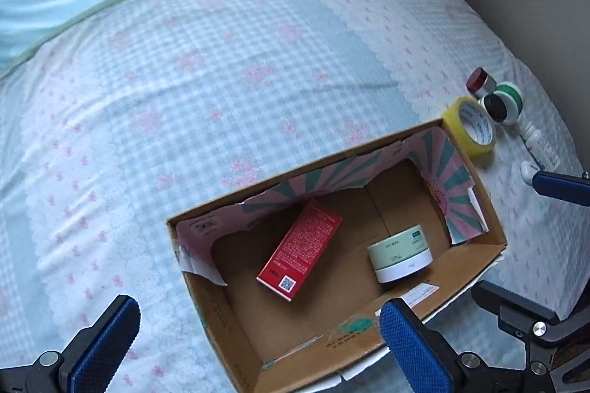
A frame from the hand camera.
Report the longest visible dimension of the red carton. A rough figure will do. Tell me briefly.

It's 10 centimetres long.

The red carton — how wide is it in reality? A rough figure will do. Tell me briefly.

My estimate is 4 centimetres.

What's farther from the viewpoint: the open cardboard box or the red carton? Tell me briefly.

The red carton is further away.

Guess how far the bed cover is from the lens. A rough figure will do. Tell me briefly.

I'd say 35 centimetres.

